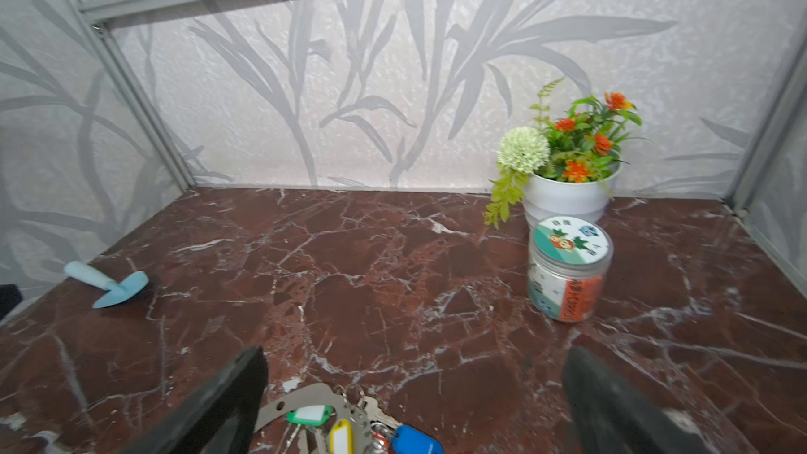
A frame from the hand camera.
claw tip to the carrot-labelled jar near (570,245) distance: 30 cm
camera depth of the white flower pot near (552,197): 40 cm
Own-frame vertical gripper shift toward the blue tag near (405,436): Down
the blue tag near (405,436) forward distance from tips along the gripper's axis: 10 cm
sideways offset of the white flower pot near (552,197) from fingertips: 19 cm right
